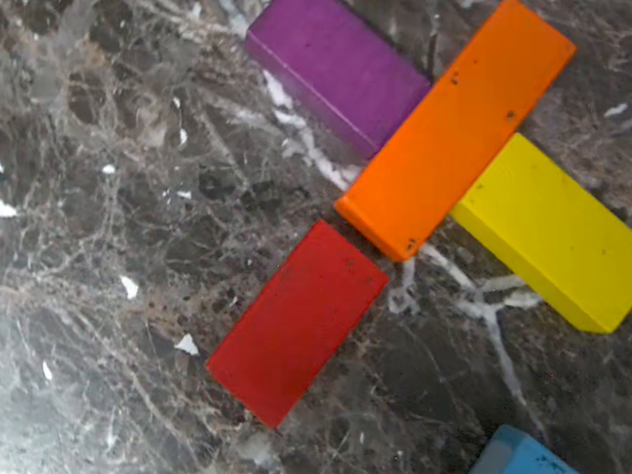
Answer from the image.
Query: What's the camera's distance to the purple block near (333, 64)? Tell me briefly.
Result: About 18.1 centimeters from the camera.
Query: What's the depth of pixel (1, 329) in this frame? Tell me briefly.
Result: Somewhere near 16.1 centimeters.
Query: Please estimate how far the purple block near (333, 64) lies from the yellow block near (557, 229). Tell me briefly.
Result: roughly 8.8 centimeters
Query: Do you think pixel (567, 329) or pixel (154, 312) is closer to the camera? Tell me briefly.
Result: The closer one is pixel (154, 312).
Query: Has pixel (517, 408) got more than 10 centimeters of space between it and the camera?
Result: yes
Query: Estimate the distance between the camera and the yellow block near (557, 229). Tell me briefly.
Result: Looks like 19.2 centimeters.
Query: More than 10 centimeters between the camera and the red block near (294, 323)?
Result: yes
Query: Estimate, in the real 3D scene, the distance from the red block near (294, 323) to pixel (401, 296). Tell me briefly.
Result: About 4.3 centimeters.
